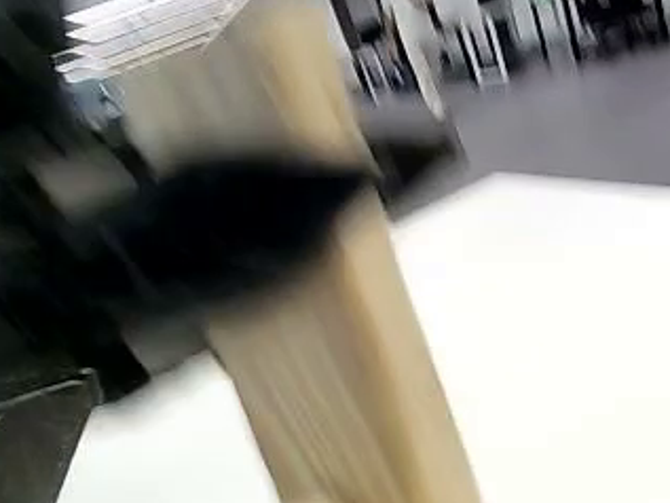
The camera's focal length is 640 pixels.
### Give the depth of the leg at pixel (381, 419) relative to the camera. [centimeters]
Somewhere near 11.0 centimeters.

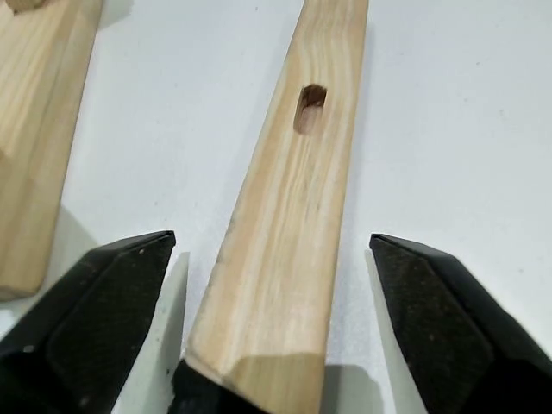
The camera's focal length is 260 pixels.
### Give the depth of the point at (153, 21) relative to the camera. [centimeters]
Somewhere near 18.1 centimeters.

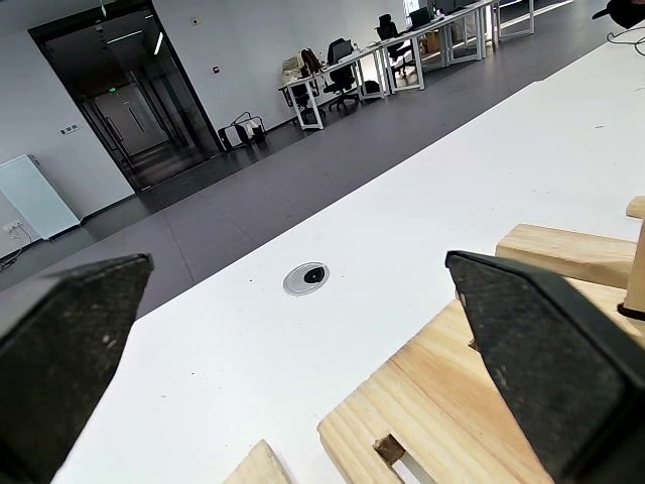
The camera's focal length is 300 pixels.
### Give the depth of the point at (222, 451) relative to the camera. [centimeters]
Somewhere near 23.4 centimeters.

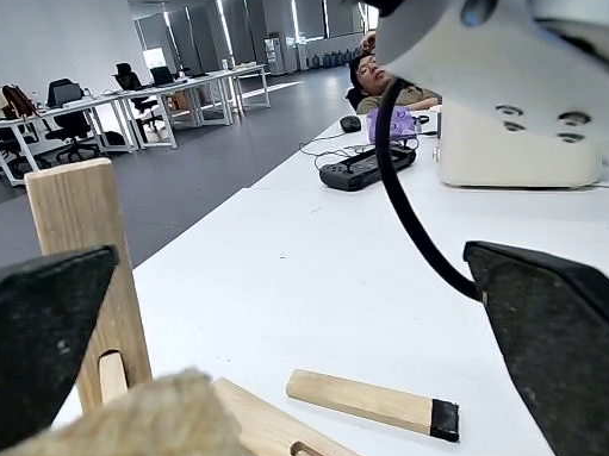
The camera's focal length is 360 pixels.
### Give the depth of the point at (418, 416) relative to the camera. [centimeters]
Somewhere near 26.7 centimeters.

